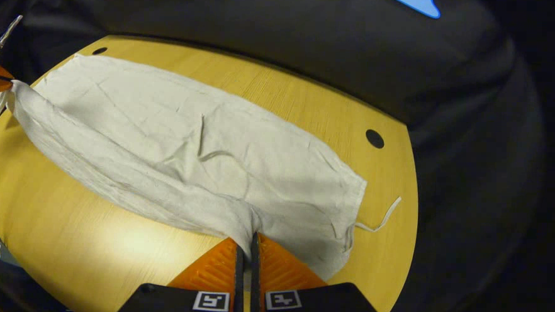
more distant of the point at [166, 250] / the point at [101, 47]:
the point at [101, 47]
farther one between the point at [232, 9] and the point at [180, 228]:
the point at [232, 9]
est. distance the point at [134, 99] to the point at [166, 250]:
12 inches
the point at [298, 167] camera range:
12 inches
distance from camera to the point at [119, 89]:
11 inches
